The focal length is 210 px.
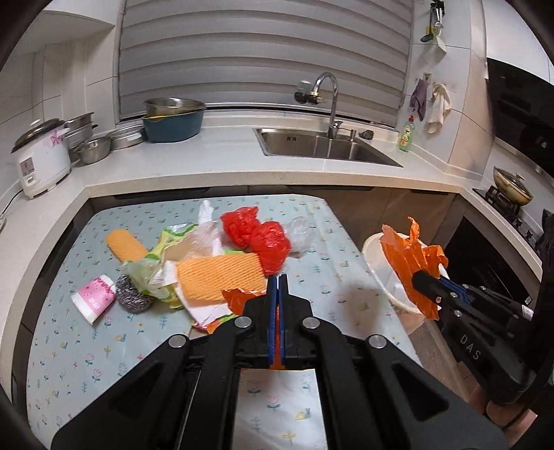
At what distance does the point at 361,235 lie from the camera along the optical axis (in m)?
0.797

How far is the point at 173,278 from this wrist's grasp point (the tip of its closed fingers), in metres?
0.185

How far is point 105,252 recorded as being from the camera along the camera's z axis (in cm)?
34.8

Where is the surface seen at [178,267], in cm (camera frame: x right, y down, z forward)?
(-12.6, 5.5, 24.7)

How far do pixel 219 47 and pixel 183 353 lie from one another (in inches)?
44.91

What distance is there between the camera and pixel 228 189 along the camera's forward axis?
555mm

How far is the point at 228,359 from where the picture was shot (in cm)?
6.0

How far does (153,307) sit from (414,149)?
4.597 ft

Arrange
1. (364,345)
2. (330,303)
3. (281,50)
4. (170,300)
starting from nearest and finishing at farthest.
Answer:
(364,345), (170,300), (330,303), (281,50)

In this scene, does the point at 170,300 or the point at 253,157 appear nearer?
the point at 170,300

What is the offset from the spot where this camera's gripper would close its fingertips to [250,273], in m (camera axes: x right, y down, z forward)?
(-0.042, 0.040, 0.189)

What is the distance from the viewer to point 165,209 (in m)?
0.486

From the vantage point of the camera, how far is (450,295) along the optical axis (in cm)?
11.4

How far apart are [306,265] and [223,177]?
0.309 m

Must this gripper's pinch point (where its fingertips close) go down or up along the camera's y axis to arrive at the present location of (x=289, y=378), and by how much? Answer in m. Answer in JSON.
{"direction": "down", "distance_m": 0.159}

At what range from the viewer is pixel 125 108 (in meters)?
0.785

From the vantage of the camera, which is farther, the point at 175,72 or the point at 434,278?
the point at 175,72

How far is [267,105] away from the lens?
97.7cm

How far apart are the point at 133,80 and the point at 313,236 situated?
3.744ft

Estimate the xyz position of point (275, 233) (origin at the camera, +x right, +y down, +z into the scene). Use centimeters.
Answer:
(-0.3, 1.4, 34.2)

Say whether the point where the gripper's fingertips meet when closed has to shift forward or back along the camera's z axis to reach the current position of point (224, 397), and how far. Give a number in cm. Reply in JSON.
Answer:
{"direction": "back", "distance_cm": 8.6}

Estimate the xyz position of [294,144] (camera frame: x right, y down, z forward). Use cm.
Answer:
(8.4, -39.6, 100.3)

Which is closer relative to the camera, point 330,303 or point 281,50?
point 330,303

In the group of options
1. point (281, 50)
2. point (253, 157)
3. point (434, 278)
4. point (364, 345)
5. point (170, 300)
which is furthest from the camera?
point (281, 50)

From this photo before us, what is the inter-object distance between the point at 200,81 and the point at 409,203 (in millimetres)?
1104

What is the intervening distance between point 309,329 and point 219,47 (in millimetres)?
1139

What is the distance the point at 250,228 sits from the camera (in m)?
0.364
